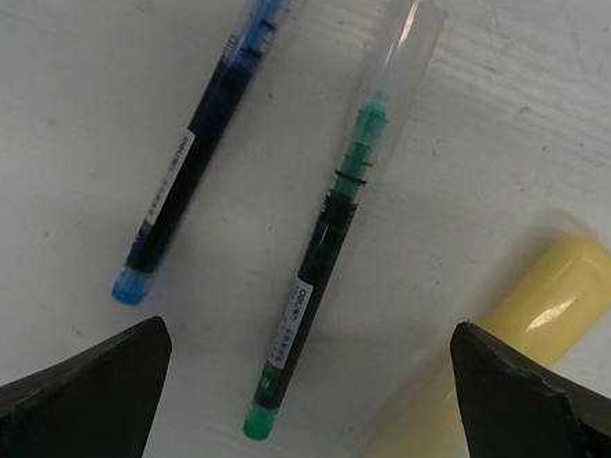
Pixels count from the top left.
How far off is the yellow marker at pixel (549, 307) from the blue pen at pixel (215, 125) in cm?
10.6
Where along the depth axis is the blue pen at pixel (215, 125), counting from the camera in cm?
15.4
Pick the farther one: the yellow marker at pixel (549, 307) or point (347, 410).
point (347, 410)
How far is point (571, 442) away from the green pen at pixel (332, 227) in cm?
9.3
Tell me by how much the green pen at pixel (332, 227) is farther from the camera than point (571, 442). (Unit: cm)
8.1
